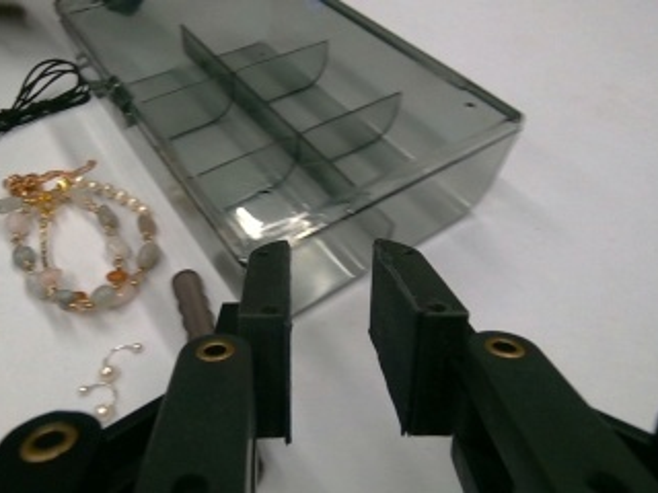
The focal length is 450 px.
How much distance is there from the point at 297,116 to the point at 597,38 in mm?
232

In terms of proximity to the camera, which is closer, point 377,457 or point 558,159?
point 377,457

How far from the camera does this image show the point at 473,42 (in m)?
0.310

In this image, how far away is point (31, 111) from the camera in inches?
8.90

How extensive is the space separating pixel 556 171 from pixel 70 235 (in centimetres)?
23.1

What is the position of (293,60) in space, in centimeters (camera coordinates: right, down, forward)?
(-2.0, -10.0, 23.8)

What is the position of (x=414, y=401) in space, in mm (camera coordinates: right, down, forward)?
(15, 27, 80)

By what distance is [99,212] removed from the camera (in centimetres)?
18.7

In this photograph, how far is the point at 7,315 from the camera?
6.20 inches

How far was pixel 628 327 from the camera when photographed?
17.7 centimetres

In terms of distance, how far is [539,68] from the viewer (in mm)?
293

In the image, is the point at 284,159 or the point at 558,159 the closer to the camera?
the point at 284,159

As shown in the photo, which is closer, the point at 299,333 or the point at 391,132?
the point at 299,333

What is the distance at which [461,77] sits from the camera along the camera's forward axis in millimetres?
193

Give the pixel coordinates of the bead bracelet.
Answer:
(77,243)

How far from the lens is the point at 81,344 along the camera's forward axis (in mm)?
154

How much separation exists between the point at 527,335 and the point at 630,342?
3.8cm

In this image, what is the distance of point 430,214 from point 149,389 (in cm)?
12.2
